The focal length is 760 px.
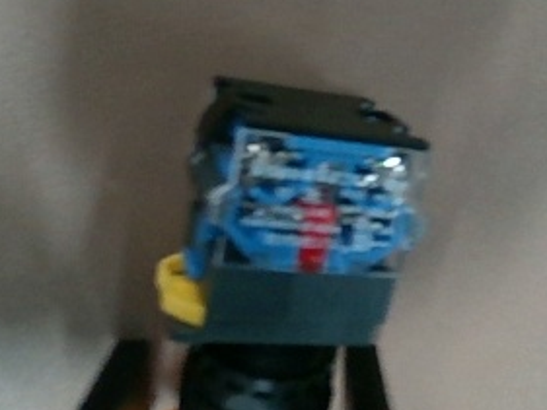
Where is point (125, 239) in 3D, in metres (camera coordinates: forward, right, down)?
(0.149, -0.029, 0.006)

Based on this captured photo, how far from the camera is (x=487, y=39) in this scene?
0.147 m

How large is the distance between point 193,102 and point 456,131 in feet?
0.180

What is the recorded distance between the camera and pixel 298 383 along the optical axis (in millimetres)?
136

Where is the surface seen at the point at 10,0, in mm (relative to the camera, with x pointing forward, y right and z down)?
(125, -44, -34)

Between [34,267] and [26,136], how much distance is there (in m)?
0.027

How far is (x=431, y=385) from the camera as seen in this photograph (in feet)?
0.601

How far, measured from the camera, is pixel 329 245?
0.124 m

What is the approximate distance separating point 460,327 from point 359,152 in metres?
0.074

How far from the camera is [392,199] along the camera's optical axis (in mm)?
124

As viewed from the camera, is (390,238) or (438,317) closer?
(390,238)

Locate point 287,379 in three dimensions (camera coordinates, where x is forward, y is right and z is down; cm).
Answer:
(13.5, 0.2, 3.0)

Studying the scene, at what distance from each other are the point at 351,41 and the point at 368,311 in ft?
0.165

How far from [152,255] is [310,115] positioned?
0.046 metres

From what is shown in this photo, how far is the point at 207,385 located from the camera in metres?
0.137

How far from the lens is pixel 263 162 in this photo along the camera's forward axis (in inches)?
4.62

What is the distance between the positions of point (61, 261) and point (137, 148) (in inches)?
1.06

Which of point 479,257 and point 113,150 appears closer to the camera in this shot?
point 113,150

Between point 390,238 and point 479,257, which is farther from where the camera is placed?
point 479,257

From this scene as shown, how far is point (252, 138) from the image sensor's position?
0.381 ft

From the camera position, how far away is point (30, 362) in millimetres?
157
